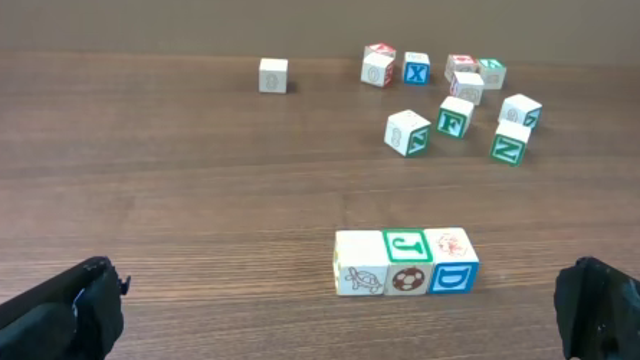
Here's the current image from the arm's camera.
1. Split the photo with one vertical cut so the pale cube at (361, 257) and the green-marked cube at (511, 138) land in different parts: is the green-marked cube at (511, 138) in the left or right part?
Right
2. If the picture were flipped upside down, would the pale cube at (361, 257) be below the green-marked cube at (511, 138)?
No
3. If the camera faces along -z, as in OpenGL, which would have the larger z coordinate, the pale cube at (361, 257) or the green-marked cube at (511, 138)?
The pale cube
4. Suppose the picture is mirrored left-to-right. Is the pale cube at (361, 257) then to the right or left of the green-marked cube at (511, 138)?
Right
